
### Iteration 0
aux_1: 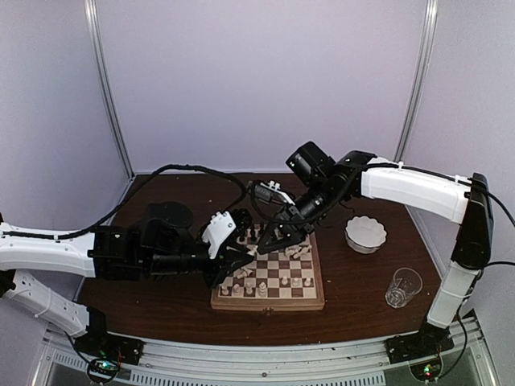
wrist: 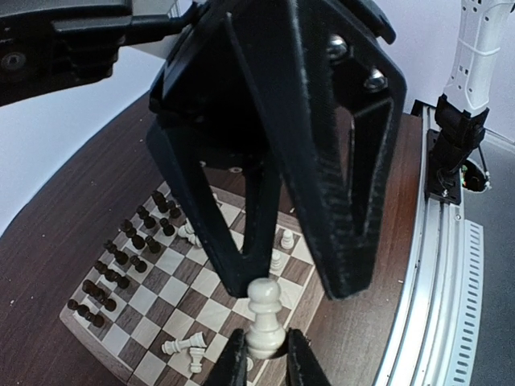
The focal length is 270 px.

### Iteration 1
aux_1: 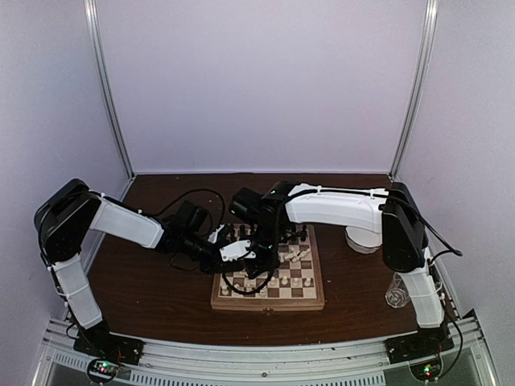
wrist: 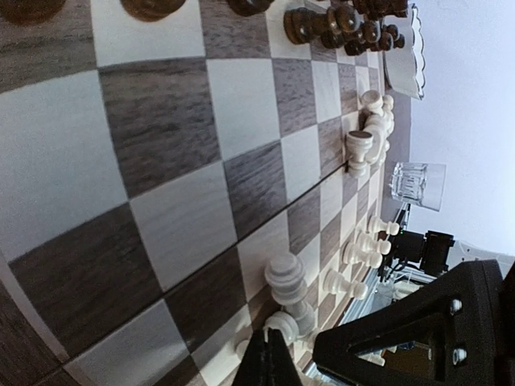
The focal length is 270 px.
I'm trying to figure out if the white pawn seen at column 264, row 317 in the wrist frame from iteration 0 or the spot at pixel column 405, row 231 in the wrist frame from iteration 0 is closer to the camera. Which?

white pawn seen at column 264, row 317 in the wrist frame from iteration 0

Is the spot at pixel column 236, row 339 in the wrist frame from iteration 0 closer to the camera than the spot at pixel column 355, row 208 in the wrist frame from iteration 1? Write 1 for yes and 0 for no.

1

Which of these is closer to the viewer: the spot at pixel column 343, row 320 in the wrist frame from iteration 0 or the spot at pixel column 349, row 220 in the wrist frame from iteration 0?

spot at pixel column 349, row 220 in the wrist frame from iteration 0

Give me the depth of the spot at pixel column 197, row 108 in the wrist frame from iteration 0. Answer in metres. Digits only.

0.104

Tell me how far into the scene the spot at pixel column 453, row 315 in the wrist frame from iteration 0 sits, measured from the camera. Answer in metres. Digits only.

0.272

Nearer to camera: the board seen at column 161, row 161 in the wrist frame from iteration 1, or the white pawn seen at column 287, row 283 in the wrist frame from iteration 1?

board

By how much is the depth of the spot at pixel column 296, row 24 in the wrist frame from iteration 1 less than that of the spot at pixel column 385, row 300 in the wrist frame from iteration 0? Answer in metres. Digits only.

0.214

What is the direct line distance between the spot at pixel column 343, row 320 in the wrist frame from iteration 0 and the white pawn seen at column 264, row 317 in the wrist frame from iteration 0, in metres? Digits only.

0.249

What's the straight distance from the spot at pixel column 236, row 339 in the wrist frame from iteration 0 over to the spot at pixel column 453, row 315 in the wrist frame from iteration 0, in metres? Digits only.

0.333

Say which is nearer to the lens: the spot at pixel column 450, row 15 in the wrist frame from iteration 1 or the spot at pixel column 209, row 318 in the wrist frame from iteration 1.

spot at pixel column 209, row 318 in the wrist frame from iteration 1

